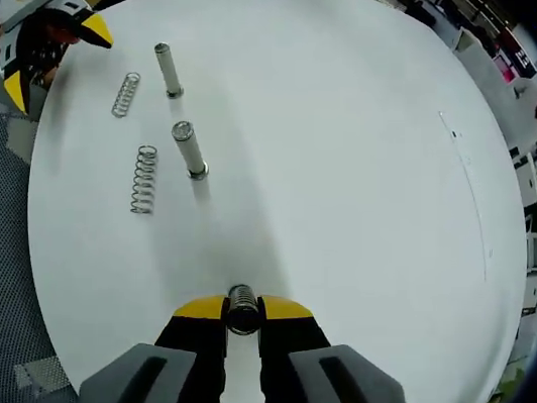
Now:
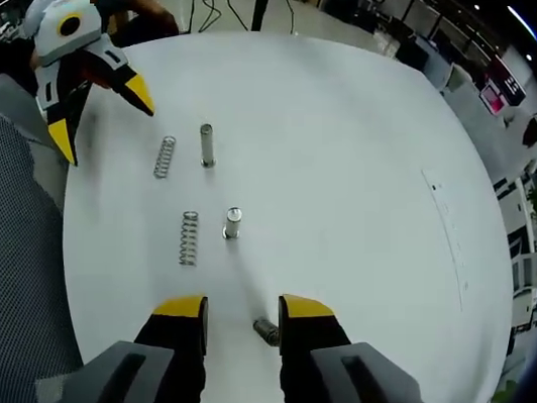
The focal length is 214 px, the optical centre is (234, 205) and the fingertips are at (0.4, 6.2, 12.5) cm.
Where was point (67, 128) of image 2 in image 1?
[20, 79]
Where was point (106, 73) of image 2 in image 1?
[67, 22]
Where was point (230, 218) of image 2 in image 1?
[178, 136]
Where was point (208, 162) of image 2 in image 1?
[174, 91]
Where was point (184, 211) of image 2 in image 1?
[139, 146]
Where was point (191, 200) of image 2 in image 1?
[151, 135]
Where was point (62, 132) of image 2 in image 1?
[14, 83]
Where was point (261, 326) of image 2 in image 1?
[236, 296]
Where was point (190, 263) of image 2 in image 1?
[145, 211]
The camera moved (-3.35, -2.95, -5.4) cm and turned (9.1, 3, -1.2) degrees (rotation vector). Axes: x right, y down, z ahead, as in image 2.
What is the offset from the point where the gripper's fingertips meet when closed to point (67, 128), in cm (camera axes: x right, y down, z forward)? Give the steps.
Same point in image 1: (20, 79)
Lens distortion: too large to triangulate
Depth by eye ≈ 14.5 cm
Right of the camera ≈ -15.7 cm
Down from the camera ≈ -7.2 cm
Offset = (right, down, depth) - fingertips = (-15.7, -7.2, 14.5) - (0.4, 6.2, 12.5) = (-16.1, -13.4, 2.0) cm
If I closed now, would that point be between the fingertips? no
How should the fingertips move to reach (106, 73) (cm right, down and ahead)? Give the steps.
Same point in image 1: (67, 22)
Lens distortion: too large to triangulate
Depth by eye ≈ 16.7 cm
Right of the camera ≈ -13.8 cm
Down from the camera ≈ -14.3 cm
Offset = (right, down, depth) - fingertips = (-13.8, -14.3, 16.7) - (0.4, 6.2, 12.5) = (-14.2, -20.5, 4.2) cm
If I closed now, would that point be between the fingertips? no
